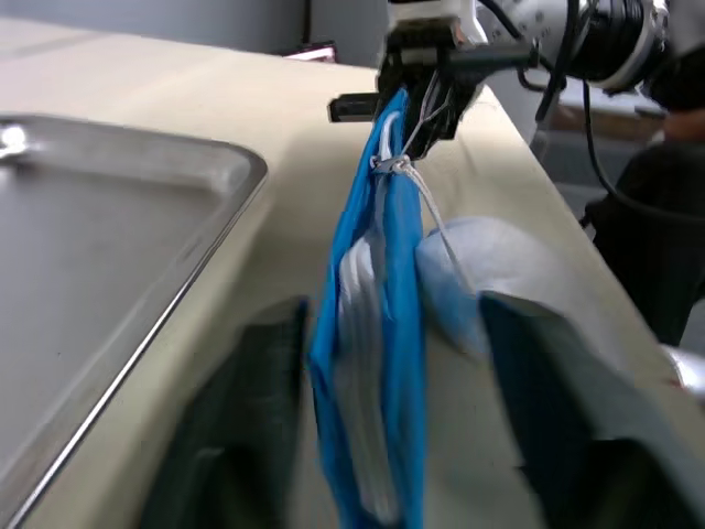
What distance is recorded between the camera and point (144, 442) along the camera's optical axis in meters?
0.140

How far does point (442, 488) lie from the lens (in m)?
0.134

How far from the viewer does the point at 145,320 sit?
0.181 m

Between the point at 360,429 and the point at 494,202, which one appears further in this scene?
the point at 494,202

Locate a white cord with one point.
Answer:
(425, 187)

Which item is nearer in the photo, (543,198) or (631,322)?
(631,322)

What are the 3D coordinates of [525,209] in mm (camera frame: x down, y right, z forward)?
(-40, 122, 306)

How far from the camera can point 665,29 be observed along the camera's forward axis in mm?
300

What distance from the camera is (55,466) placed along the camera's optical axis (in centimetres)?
12.8

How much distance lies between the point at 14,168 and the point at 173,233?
152mm

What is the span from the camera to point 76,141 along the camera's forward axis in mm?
304

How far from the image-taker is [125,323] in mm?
179

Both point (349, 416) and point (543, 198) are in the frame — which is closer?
point (349, 416)

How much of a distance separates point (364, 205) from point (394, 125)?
0.152ft

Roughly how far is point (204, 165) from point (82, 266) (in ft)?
0.363

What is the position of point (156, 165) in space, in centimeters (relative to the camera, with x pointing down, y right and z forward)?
(-7.0, -13.8, 30.0)

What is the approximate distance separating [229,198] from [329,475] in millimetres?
209

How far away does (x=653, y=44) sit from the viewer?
299mm
